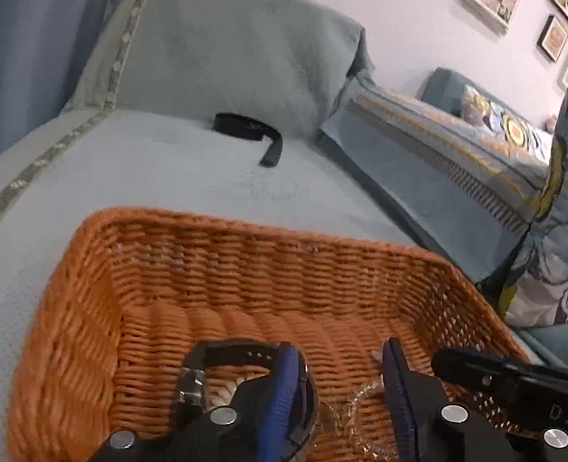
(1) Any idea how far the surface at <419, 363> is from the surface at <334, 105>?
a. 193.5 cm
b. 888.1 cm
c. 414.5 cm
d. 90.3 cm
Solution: d
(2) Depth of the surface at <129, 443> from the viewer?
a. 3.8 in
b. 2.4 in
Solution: b
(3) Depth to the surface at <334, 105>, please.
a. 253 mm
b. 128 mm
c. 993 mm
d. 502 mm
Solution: c
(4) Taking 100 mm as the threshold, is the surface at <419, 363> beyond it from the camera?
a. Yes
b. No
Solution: a
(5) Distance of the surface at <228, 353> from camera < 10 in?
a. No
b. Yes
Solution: b
